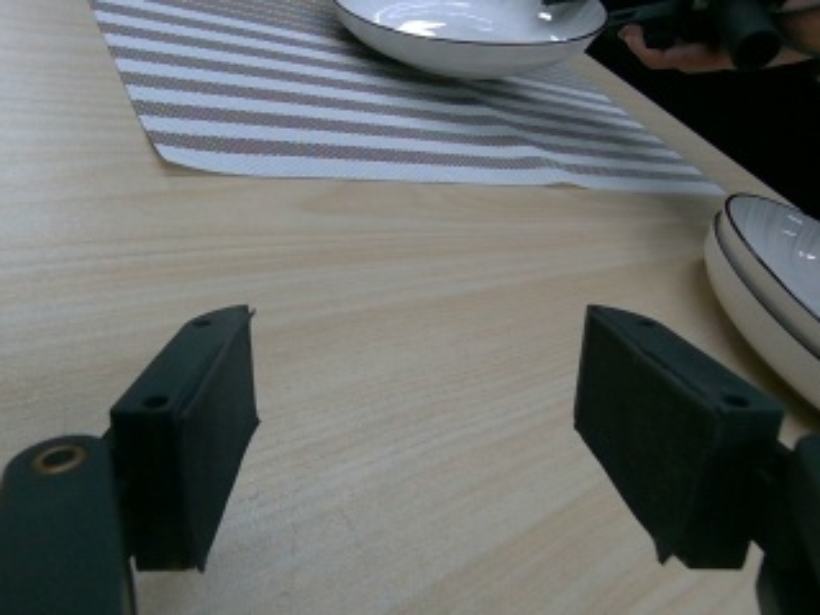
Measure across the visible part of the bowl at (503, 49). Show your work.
Real size ≈ 14.2 cm
Opposite edges: (360, 39), (593, 39)
Apparent size = 593 - 360 = 233 px
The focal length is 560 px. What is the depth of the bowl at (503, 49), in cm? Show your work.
Depth = focal length · real size / apparent size = 560 · 14.2 / 233 = 34.1 cm
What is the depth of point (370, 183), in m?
0.240
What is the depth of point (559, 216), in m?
0.294
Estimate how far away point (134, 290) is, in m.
0.152
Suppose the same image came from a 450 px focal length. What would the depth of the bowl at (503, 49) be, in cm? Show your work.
Depth = focal length · real size / apparent size = 450 · 14.2 / 233 = 27.4 cm
